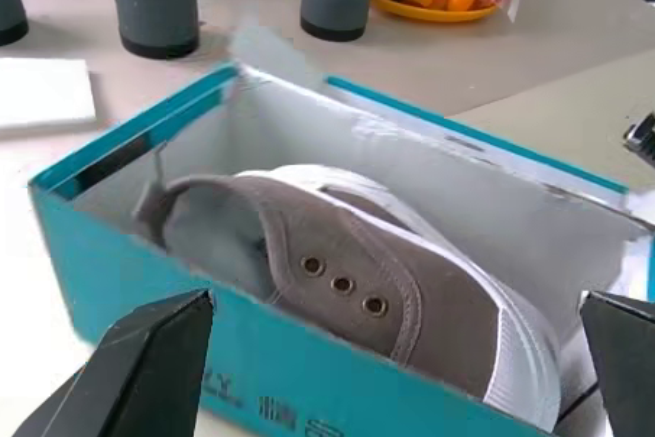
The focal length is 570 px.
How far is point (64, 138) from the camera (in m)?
0.32
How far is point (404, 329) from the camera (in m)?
0.20
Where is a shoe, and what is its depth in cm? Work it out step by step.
Pixel: (317, 240)
Endpoints: (181, 179), (555, 351)
Size in the image = sqrt((555 - 181)^2 + (351 - 179)^2) = 412 px
True size ≈ 14.1 cm
Depth = focal length * true size / size in the image = 570 * 14.1 / 412 = 19.5 cm
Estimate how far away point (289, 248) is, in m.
0.20
